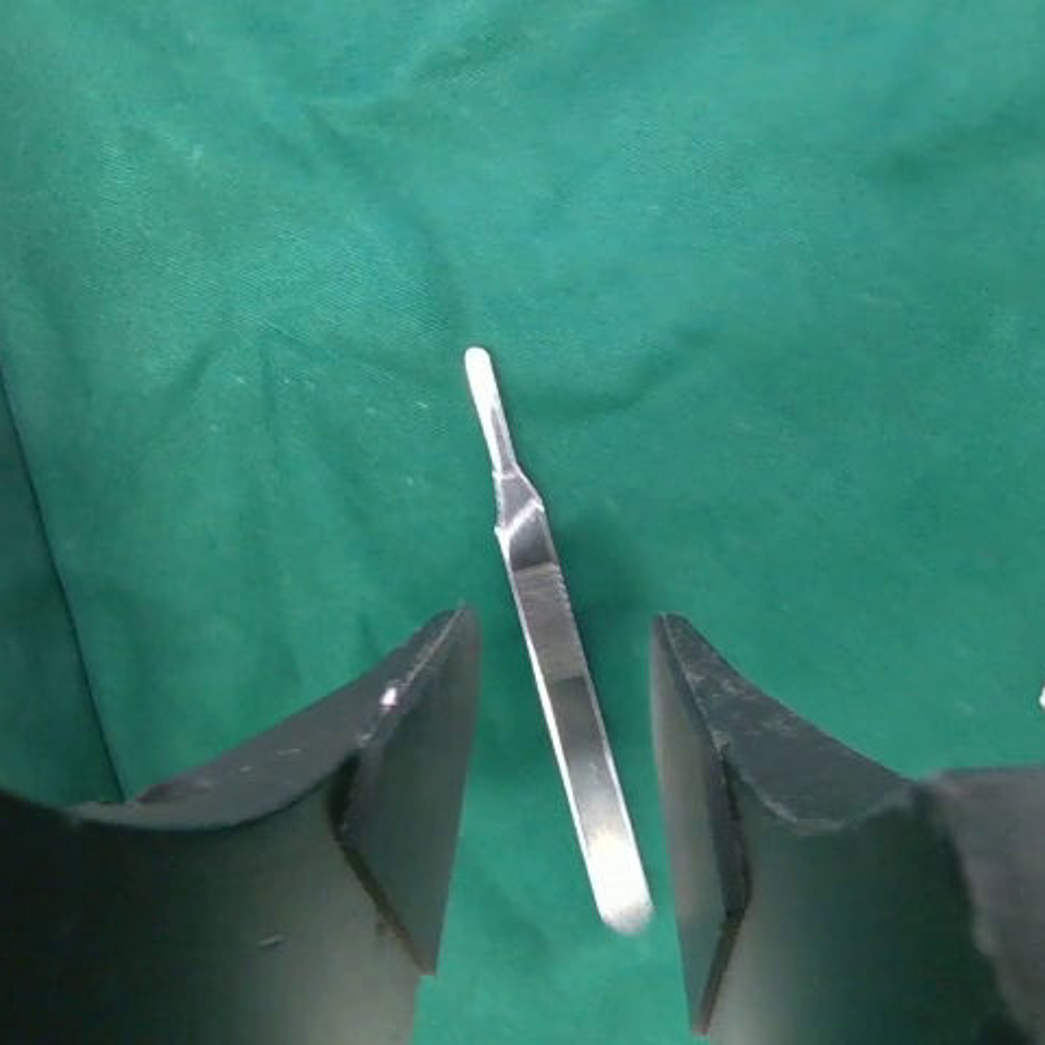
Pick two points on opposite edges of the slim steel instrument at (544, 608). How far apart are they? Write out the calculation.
Physical size ≈ 12.6 cm
Edges: (473, 348), (632, 932)
Size in pixels = √((632 - 473)² + (932 - 348)²) = 605 px
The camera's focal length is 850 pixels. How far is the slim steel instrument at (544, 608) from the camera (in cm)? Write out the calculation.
Depth = focal length × physical size / size in pixels = 850 × 12.6 / 605 = 17.7 cm
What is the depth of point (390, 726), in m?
0.092
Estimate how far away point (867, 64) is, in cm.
14.6
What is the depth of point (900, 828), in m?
0.038
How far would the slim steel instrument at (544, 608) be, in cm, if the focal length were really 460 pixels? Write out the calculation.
Depth = focal length × physical size / size in pixels = 460 × 12.6 / 605 = 9.6 cm
